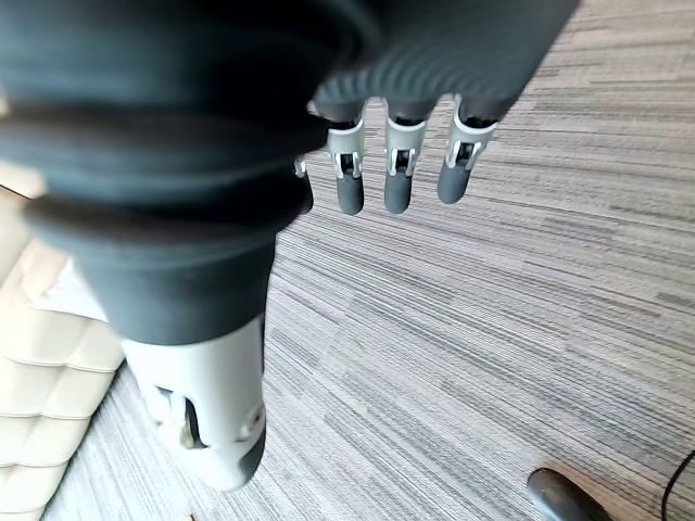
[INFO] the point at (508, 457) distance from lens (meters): 0.572
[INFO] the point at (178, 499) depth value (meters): 0.952
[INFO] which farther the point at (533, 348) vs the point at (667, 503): point at (533, 348)
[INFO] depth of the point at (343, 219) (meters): 0.991
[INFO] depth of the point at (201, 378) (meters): 0.063
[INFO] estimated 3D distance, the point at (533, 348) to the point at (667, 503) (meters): 0.257
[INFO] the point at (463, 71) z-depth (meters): 0.077
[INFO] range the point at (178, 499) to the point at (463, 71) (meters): 1.193
